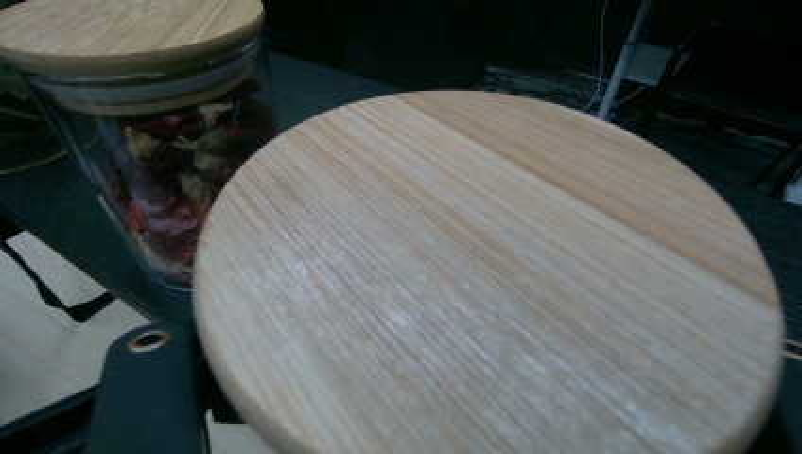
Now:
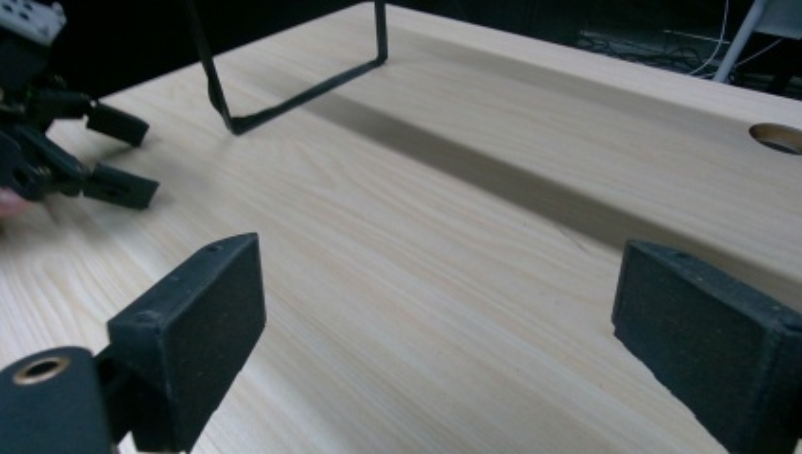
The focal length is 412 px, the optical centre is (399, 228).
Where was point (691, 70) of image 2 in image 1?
[582, 107]
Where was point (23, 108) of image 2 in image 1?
out of view
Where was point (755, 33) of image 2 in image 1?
[625, 79]
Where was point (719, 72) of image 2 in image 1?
[602, 109]
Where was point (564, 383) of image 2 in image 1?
out of view
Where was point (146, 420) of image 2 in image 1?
on the gripper
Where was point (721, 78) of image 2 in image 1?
[604, 115]
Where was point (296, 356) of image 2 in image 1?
out of view
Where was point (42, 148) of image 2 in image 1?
out of view
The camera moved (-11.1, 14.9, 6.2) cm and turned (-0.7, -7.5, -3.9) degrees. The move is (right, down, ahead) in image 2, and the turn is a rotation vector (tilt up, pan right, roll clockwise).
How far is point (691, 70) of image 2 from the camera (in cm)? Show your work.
Match in image 1: (582, 107)
Lens distortion: small
Corrected for the turn = (582, 107) rotated by (0.7, 7.5, 3.9) degrees = (661, 108)
Disparity in y = 108 − 70 = 38 px
Pixels from centre = 108 − 228 = -120 px
Depth = (focal length × move down − pixels from centre × move ahead) / disparity = (412 × 14.9 − (-120) × 6.2) / 38 = (6138.8 − (-744)) / 38 = 6882.8 / 38 = 181.1 cm
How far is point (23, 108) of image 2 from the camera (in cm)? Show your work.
Match in image 1: out of view, so can't triangulate
Depth ≈ 25.6 cm
